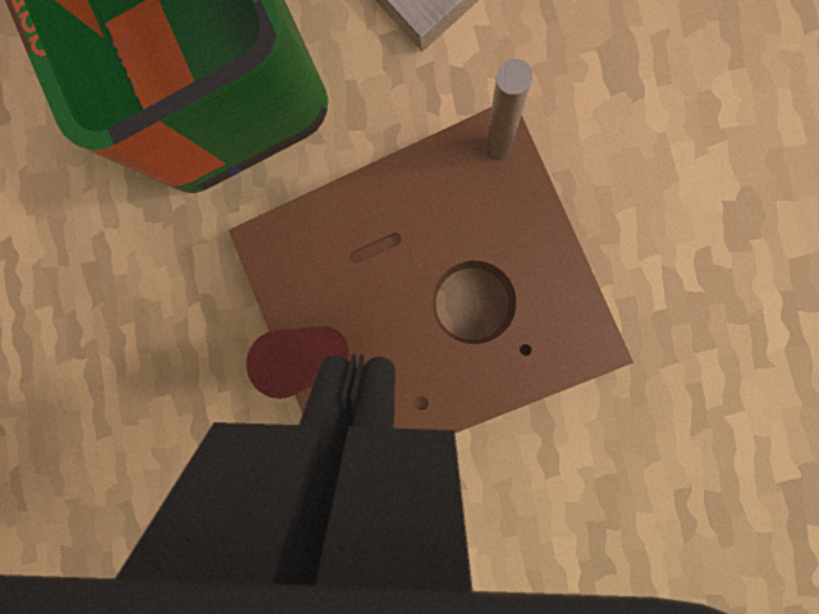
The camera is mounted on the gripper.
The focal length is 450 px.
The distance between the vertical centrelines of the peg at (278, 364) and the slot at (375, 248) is 60mm.
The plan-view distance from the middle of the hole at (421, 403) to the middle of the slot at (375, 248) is 82mm.
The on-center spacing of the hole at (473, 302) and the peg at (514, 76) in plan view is 78mm.
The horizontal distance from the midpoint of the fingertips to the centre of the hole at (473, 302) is 40mm.
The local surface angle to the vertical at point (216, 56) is 90°.
